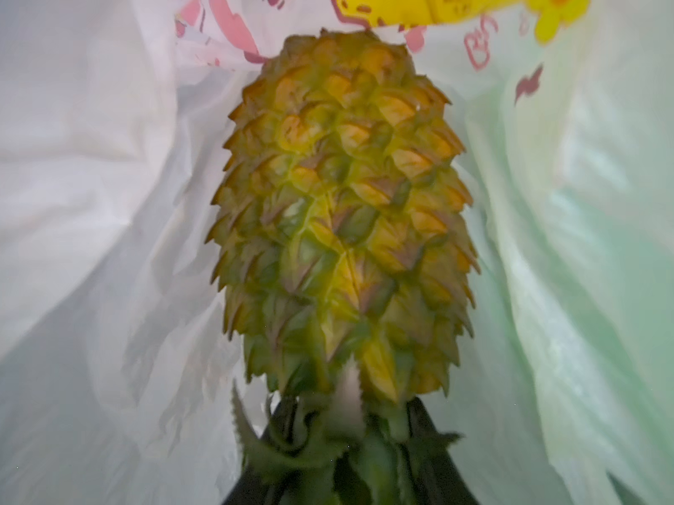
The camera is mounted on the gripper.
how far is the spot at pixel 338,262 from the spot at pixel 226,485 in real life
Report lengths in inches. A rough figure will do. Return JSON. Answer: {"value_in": 5}
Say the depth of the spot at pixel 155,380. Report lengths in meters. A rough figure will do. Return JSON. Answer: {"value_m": 0.16}
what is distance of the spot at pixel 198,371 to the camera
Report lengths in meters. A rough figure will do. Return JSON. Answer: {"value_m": 0.16}
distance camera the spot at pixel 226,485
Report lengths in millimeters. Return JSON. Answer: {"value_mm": 142}
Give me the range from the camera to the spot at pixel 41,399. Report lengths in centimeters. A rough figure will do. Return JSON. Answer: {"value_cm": 15}
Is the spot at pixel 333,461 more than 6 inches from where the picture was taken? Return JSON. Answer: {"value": false}
